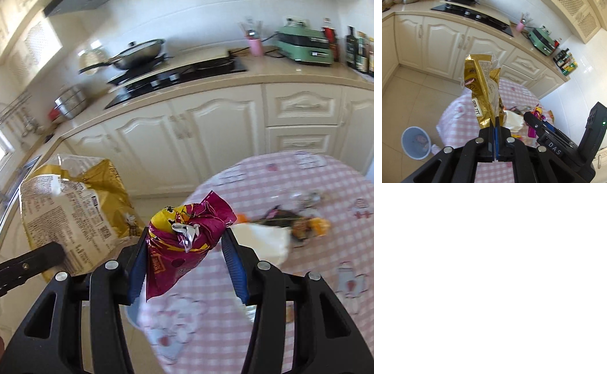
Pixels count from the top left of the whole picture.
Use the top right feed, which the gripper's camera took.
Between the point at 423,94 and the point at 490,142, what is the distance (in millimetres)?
1132

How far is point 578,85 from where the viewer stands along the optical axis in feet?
2.87

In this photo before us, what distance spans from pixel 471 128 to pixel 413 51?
3.325 ft

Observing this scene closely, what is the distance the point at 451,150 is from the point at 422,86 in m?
1.18

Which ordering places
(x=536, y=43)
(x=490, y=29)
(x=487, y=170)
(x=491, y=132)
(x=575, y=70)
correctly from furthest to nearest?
(x=575, y=70), (x=536, y=43), (x=490, y=29), (x=487, y=170), (x=491, y=132)

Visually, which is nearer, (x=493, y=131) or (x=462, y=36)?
(x=493, y=131)

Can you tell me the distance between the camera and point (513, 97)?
486 millimetres

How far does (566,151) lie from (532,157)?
59 millimetres

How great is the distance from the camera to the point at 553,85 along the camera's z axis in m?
1.12

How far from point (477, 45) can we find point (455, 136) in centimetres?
70.3

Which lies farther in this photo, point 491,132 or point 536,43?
point 536,43

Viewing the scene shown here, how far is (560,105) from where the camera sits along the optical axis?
3.471 feet

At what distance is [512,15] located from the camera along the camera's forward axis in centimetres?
94.7

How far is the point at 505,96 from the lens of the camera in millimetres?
461

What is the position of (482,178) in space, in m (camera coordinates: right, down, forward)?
(-0.038, 0.274, 0.229)

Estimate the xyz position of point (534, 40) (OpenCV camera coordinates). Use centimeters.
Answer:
(41.0, -53.4, 89.3)

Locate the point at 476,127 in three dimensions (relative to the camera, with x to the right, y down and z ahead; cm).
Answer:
(-6.1, 12.3, 32.2)

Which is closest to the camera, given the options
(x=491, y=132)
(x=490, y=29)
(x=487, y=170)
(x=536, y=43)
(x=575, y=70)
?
(x=491, y=132)

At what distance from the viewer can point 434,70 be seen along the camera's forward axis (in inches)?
38.23

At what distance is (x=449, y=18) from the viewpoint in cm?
53.5

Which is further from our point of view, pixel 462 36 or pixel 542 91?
pixel 542 91

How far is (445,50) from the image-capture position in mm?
776

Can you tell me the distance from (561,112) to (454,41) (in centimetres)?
136.2
